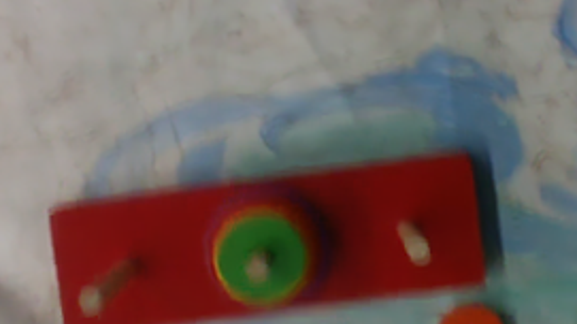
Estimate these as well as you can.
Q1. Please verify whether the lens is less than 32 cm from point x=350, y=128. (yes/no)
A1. No.

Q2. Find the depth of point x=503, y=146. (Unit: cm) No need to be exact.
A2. 41 cm.

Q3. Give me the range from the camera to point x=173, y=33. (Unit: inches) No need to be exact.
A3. 16 in.

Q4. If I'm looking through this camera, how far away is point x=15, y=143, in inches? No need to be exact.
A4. 17 in.

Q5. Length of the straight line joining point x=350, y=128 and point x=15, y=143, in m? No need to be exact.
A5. 0.14 m.

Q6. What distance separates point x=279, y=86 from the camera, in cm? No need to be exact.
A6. 41 cm.

